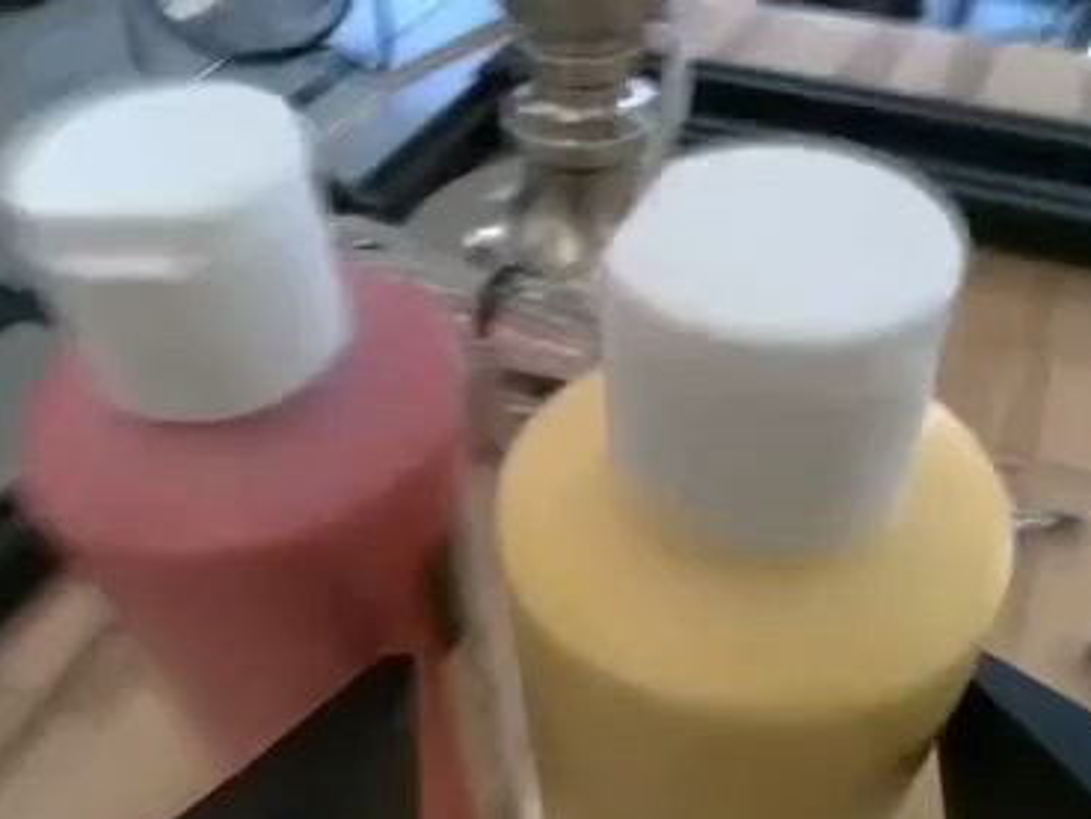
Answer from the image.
Operator: Compared with panning left, does panning the camera right carry more or less chance of the red bottle at (241, 461) blocking the middle of the view? Format: JSON
Robot: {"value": "less"}
Operator: From the camera's angle, does the white cap at (155, 179) head right if it's pushed away from the yellow paint bottle at (754, 517)? Format: JSON
Robot: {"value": "no"}
Operator: An arrow drawn on the photo from the yellow paint bottle at (754, 517) to the red bottle at (241, 461) points which way horizontally, left or right? Format: JSON
Robot: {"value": "left"}
